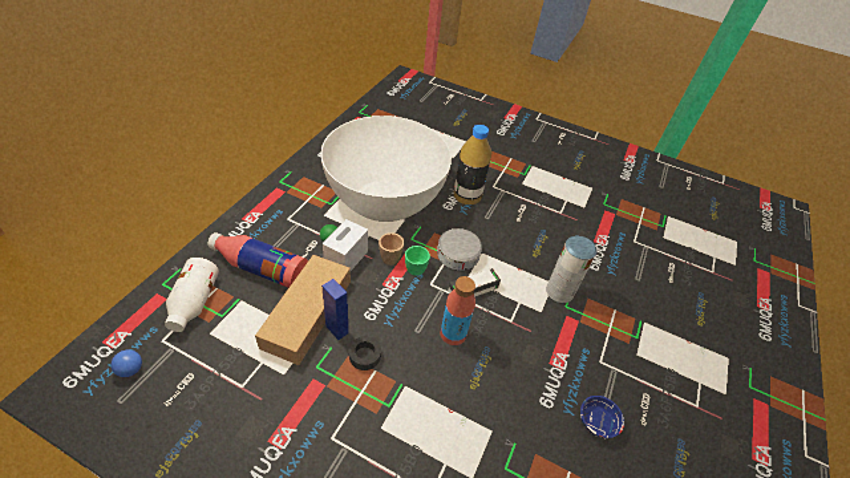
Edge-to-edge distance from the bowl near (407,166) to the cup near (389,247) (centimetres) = 3
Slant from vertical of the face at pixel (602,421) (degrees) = 90
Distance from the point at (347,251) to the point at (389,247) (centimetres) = 11
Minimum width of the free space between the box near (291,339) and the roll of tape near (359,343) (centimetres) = 6
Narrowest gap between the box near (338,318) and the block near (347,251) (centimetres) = 9
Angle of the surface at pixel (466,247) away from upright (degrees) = 90
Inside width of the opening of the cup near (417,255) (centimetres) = 4
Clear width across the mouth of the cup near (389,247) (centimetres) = 4
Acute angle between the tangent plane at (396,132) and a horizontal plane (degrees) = 76
